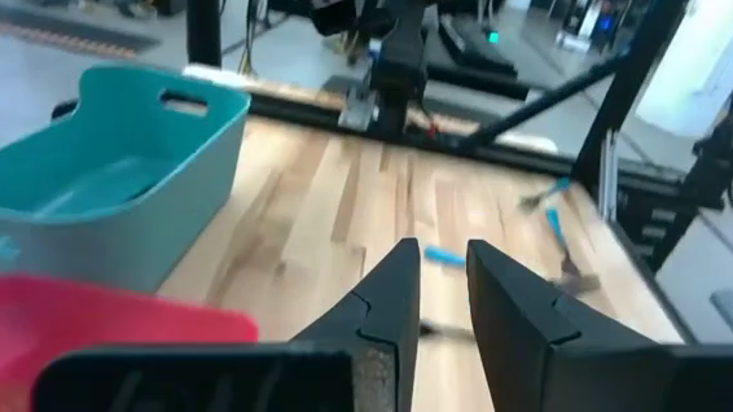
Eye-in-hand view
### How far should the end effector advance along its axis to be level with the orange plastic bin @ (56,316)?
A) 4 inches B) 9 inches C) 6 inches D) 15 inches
C) 6 inches

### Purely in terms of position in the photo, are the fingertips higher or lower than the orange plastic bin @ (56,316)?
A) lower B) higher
B) higher

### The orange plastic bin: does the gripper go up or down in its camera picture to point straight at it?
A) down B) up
A) down

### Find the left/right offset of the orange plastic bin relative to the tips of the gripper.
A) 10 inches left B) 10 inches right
A) 10 inches left

